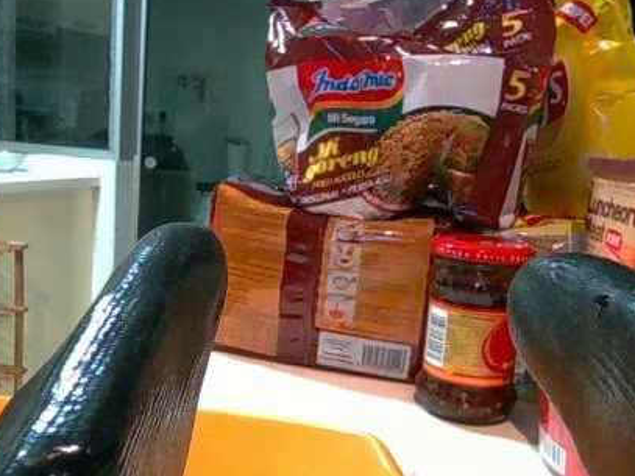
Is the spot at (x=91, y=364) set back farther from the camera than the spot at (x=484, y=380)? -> nope
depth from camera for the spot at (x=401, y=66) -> 0.419 metres
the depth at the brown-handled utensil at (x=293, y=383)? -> There isn't a brown-handled utensil in this view.
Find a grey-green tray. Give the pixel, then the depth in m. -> The camera can't see the grey-green tray from here.
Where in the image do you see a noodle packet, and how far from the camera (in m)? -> (x=397, y=102), 0.423 metres
